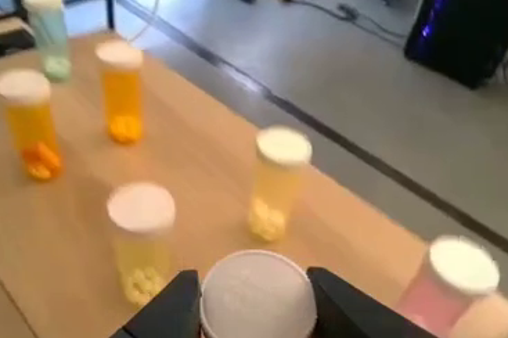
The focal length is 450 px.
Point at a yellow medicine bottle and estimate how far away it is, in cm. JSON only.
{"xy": [21, 85], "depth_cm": 23.1}
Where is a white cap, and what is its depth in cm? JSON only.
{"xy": [258, 301], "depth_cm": 9.2}
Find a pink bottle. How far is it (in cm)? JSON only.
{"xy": [458, 274], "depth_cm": 16.6}
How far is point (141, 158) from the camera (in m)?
0.296
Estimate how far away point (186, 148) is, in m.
0.308
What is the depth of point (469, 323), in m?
0.225
